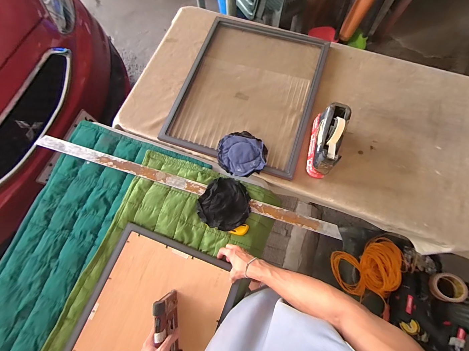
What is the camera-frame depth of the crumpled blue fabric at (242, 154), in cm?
70.2
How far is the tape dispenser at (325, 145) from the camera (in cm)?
64.9
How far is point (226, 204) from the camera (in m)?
0.658
